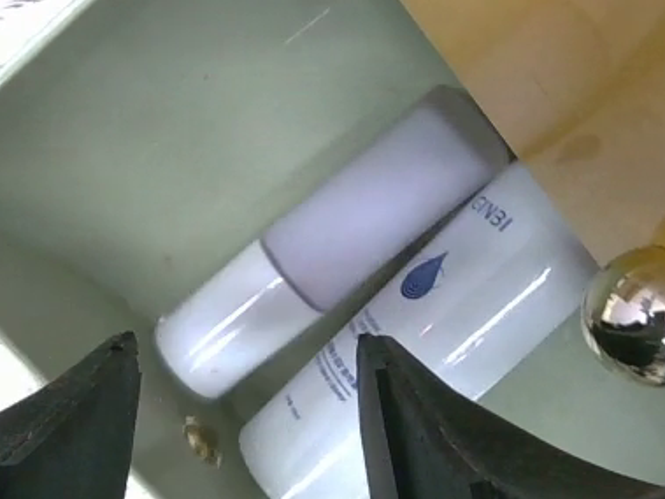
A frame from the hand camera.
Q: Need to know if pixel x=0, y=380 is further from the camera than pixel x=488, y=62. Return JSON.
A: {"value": true}
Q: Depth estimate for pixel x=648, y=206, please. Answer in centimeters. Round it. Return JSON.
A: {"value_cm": 11}
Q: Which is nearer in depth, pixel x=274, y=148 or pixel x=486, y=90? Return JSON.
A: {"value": "pixel x=486, y=90"}
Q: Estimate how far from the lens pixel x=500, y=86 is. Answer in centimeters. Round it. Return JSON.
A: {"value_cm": 12}
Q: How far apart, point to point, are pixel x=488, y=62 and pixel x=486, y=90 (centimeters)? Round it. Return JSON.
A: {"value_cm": 1}
